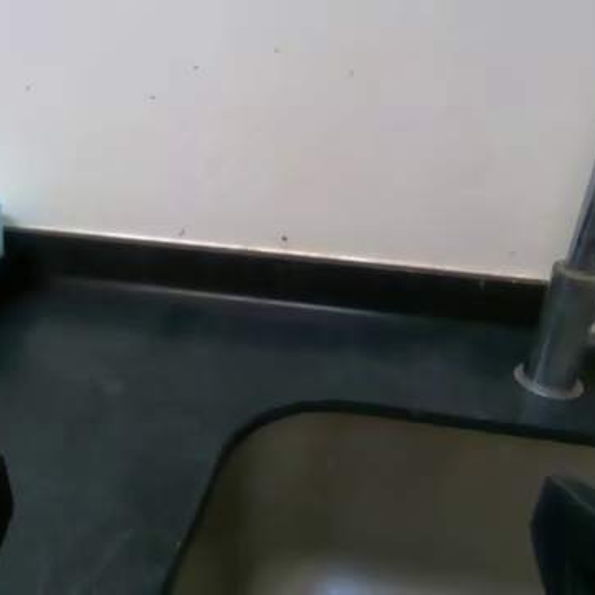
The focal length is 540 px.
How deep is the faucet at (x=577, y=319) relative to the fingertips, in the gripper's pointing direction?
251 mm
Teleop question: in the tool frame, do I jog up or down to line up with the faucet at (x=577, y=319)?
down
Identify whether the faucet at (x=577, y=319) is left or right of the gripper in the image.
right
